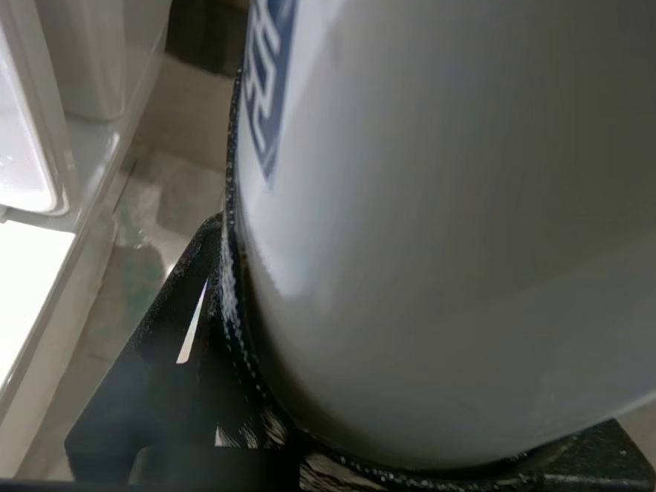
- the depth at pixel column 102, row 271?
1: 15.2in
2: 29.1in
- 2
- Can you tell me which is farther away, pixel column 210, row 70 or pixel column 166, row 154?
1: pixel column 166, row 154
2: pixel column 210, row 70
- 1
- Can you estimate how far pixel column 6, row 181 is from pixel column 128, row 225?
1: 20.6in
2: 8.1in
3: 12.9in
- 1
